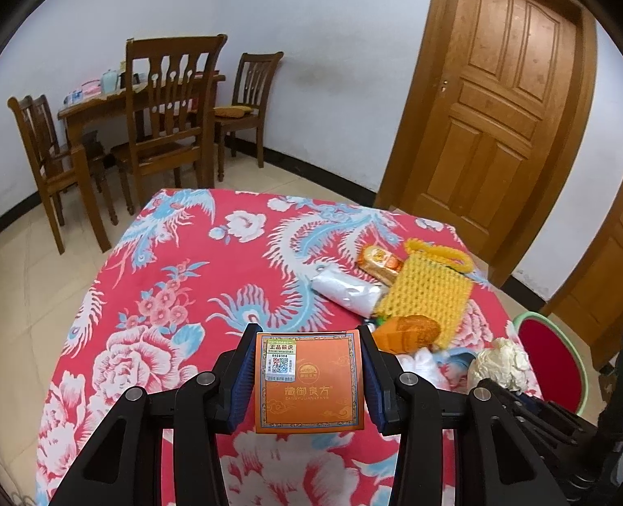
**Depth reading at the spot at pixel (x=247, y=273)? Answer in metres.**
Approximately 0.277 m.

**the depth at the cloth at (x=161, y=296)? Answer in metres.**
It's 0.228 m away.

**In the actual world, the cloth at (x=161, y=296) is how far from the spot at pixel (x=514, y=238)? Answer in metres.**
Straight line: 1.656 m.

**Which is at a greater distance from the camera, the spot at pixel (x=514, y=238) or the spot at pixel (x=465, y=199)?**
My answer is the spot at pixel (x=465, y=199).

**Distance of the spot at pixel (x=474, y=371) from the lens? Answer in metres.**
Its depth is about 0.172 m.

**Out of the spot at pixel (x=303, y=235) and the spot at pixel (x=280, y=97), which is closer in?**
The closer one is the spot at pixel (x=303, y=235).

